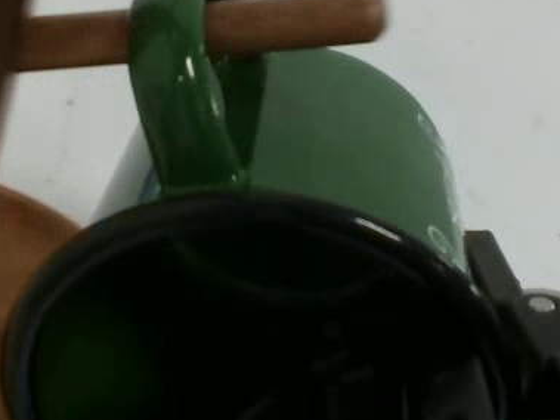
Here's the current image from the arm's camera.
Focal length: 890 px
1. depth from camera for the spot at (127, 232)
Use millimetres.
136 millimetres
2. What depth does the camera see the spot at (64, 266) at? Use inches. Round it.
6 inches
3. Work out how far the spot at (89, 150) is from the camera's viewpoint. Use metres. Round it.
0.33 metres
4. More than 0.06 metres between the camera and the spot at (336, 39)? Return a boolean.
true
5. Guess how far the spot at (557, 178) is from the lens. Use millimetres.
432 millimetres
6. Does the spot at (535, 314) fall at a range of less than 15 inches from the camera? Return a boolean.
true
